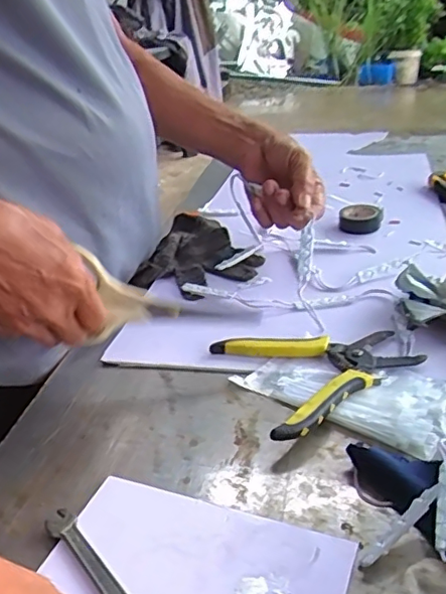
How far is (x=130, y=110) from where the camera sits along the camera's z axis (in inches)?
21.99

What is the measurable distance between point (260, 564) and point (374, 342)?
0.245m

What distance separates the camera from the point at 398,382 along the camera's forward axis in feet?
1.501

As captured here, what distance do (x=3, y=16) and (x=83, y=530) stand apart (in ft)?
1.257

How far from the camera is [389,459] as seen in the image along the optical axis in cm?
37.7

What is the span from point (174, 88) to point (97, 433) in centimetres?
45.1

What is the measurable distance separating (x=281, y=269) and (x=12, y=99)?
1.060ft

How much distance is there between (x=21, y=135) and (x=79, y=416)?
23.0 cm

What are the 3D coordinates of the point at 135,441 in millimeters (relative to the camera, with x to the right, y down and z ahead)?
(-65, 107, 426)

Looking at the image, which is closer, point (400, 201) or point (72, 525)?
point (72, 525)

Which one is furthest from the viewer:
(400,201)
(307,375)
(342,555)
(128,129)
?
(400,201)

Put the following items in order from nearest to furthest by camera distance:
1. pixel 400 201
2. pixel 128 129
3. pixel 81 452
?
pixel 81 452 → pixel 128 129 → pixel 400 201

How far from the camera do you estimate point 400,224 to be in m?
0.741

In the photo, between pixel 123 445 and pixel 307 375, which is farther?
pixel 307 375

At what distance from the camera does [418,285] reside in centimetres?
54.7

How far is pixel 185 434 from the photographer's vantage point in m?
0.428

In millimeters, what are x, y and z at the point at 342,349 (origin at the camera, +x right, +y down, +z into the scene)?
(101, 45, 492)

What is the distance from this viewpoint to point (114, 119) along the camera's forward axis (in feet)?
1.726

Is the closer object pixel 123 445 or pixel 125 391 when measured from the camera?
pixel 123 445

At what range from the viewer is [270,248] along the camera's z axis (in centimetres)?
70.9

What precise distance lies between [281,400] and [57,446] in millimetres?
173

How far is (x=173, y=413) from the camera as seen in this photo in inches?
17.77

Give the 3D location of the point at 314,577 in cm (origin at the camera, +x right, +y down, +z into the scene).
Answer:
(5.0, 15.4, 31.4)
